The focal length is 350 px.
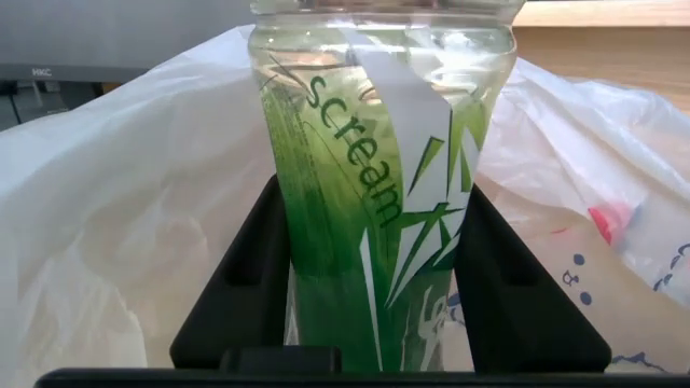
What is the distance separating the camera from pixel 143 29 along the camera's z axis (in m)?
0.334

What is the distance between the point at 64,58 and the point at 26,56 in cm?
4.2

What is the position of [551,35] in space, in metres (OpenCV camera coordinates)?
(0.207, -0.158, 0.348)

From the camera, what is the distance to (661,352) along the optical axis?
169mm

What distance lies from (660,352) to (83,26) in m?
0.502

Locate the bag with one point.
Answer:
(130, 194)

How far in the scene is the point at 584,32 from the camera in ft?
1.111

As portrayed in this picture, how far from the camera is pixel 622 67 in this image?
340 millimetres

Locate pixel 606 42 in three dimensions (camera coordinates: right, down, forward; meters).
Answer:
(0.253, -0.146, 0.337)

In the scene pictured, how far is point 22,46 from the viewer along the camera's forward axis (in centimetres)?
35.3

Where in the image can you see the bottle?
[376,184]

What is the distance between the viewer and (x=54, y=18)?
1.122 ft

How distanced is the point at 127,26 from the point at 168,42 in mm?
43

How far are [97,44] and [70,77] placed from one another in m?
0.060

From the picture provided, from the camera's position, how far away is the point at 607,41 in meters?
0.336

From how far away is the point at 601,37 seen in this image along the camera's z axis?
336 millimetres
